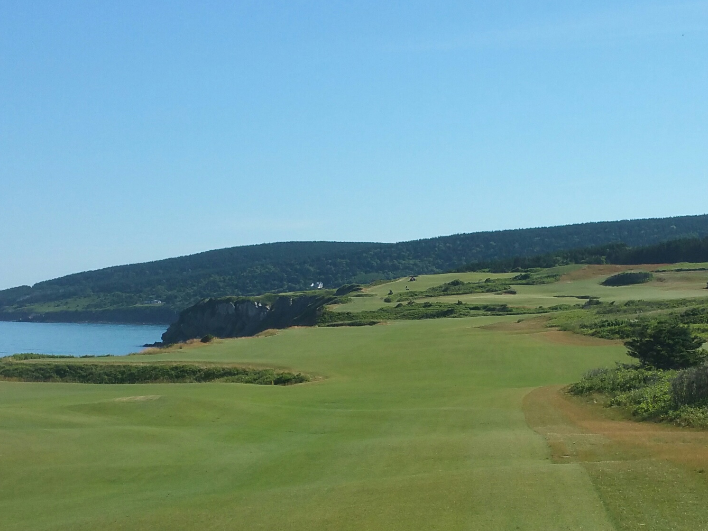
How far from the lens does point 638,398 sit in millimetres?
36862

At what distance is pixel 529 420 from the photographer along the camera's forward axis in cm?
3465

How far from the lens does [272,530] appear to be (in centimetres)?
1935

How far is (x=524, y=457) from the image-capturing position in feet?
86.7

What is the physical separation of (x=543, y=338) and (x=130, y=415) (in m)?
37.2

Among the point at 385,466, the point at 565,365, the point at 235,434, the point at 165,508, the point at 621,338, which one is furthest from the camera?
the point at 621,338

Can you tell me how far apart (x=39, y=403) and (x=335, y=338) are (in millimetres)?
33910

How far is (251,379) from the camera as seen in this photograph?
175 ft

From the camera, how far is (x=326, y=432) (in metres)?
33.9

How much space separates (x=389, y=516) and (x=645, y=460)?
838 cm

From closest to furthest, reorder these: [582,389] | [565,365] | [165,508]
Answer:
[165,508] → [582,389] → [565,365]

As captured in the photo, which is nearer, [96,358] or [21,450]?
[21,450]

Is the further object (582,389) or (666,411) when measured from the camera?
(582,389)

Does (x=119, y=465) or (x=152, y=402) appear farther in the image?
(x=152, y=402)

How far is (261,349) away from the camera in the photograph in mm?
66872

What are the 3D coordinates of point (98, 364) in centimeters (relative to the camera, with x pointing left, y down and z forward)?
(1559, 618, 5941)

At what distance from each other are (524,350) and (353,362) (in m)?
11.0

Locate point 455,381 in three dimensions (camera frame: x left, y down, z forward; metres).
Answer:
(-5.37, 6.16, 49.34)

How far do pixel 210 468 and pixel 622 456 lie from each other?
11604mm

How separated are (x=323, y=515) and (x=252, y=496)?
9.98ft

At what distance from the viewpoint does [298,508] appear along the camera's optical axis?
69.0ft

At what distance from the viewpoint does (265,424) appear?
35702 mm

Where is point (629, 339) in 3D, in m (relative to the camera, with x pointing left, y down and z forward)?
(-15.49, 4.17, 52.23)
